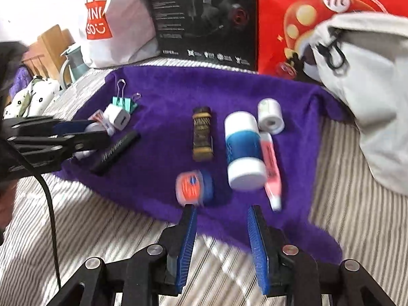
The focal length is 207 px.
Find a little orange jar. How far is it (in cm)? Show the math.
Location: (193, 186)
Edge pixels: (175, 189), (213, 187)
Apparent size = sqrt((213 - 175)^2 + (189 - 187)^2) = 38 px
Physical size: about 3.5 cm
Distance = focal length * physical size / apparent size = 207 * 3.5 / 38 = 19.1 cm
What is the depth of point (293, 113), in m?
0.251
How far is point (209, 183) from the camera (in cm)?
18.7
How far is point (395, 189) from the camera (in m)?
0.173
